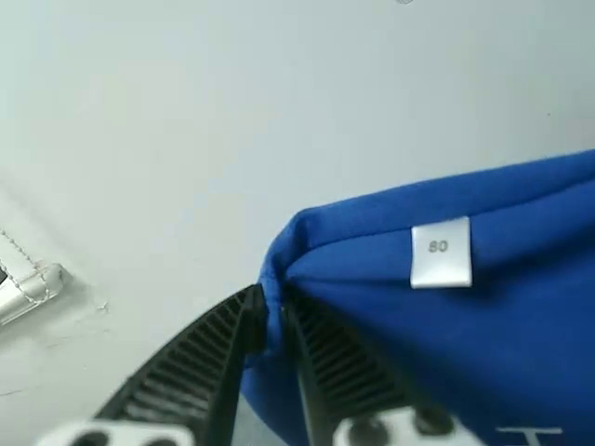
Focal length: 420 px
Depth to point (25, 331), please. Answer in inches. Reply in plain English. It's 23.4 inches away.
i need the depth for point (259, 204)
Answer in inches. Reply in plain English. I'd estimate 22.2 inches.
Less than 30 inches from the camera: is that where point (89, 289) is? Yes
